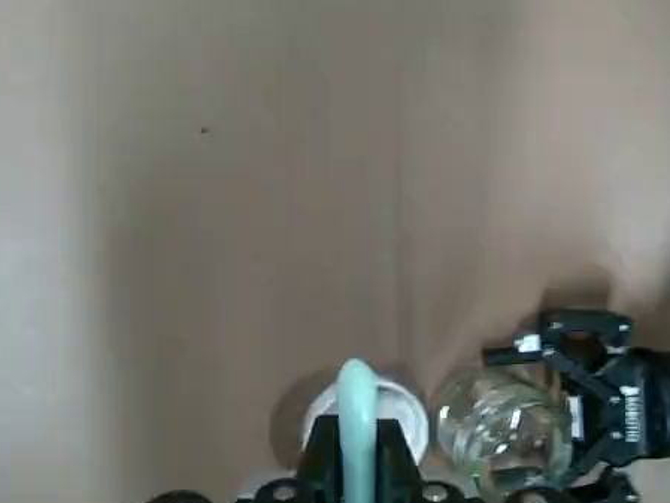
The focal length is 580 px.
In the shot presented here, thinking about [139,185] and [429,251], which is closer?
[139,185]

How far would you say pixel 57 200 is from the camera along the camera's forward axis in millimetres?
329

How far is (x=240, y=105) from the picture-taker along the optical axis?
1.126 feet

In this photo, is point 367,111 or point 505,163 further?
point 505,163

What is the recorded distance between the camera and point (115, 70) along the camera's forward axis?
0.326m

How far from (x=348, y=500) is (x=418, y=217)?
25.3 centimetres

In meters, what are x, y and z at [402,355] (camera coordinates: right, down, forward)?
(0.046, 0.071, 0.393)

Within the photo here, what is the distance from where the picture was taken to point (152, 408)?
35.8cm

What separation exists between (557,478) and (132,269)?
28.7 cm

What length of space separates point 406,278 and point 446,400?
3.67 inches

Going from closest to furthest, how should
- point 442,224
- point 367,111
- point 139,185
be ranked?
point 139,185 < point 367,111 < point 442,224

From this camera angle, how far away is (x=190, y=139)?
340 millimetres

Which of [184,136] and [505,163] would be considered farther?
[505,163]

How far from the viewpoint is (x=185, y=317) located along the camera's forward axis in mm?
354

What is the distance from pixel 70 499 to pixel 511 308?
306 mm

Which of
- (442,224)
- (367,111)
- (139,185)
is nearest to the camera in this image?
(139,185)

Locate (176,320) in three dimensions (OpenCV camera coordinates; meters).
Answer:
(-0.093, 0.041, 0.353)

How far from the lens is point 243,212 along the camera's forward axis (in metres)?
0.353

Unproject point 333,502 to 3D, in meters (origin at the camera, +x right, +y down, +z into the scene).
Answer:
(0.000, 0.058, 0.134)

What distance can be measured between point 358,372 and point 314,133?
0.233 meters

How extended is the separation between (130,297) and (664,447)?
1.150ft

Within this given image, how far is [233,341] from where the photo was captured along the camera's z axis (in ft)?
1.192

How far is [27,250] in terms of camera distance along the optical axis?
0.329 m
